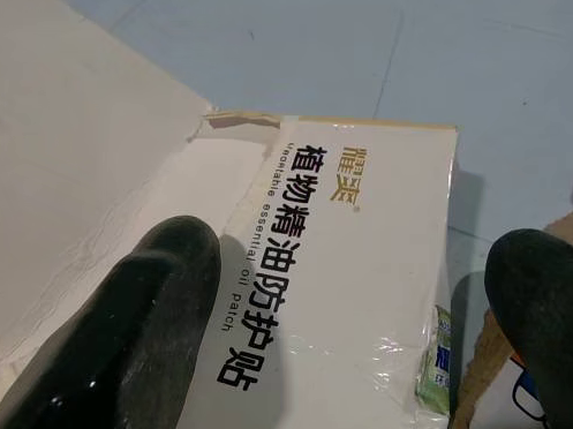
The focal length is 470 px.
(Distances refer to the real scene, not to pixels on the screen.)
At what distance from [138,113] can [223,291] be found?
0.215 ft

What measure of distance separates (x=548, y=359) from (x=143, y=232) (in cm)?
9.3

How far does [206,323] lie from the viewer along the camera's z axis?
99 millimetres

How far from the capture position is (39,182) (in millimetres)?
118

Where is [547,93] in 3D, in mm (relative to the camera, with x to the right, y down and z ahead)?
(89, -42, 154)

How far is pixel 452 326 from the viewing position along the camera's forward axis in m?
0.106

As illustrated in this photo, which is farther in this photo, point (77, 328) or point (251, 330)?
point (251, 330)

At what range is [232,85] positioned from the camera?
161 mm

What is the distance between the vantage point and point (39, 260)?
109mm

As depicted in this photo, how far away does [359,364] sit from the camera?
0.296 feet

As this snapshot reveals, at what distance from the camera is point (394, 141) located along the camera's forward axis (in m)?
0.120

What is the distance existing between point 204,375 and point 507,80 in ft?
0.458

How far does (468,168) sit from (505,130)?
22 mm

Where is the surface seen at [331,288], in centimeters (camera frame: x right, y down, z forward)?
(1.0, 1.6, 10.1)

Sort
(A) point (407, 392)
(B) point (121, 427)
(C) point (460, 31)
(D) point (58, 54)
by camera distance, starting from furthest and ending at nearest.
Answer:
(C) point (460, 31) → (D) point (58, 54) → (A) point (407, 392) → (B) point (121, 427)

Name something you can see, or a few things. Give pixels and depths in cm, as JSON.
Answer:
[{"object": "white box", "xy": [328, 265], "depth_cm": 10.4}]

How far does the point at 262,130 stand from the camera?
132 mm

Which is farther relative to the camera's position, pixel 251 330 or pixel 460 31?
pixel 460 31
